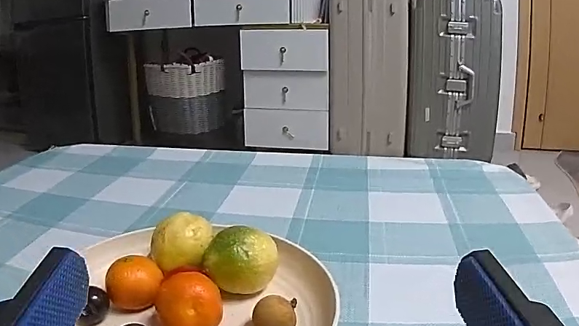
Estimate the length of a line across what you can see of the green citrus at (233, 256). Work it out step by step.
Physical span: about 5.3 cm
Opposite edges: (209, 241), (271, 279)
Span in the image = sqrt((271 - 209)^2 + (279 - 241)^2) = 73 px
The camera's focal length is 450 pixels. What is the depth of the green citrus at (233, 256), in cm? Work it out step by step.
Distance = focal length * physical span / span in the image = 450 * 5.3 / 73 = 32.7 cm
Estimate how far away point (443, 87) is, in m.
1.689
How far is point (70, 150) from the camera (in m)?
0.693
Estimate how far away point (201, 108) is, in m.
2.044
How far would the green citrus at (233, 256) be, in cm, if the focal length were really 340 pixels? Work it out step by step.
Distance = focal length * physical span / span in the image = 340 * 5.3 / 73 = 24.7 cm
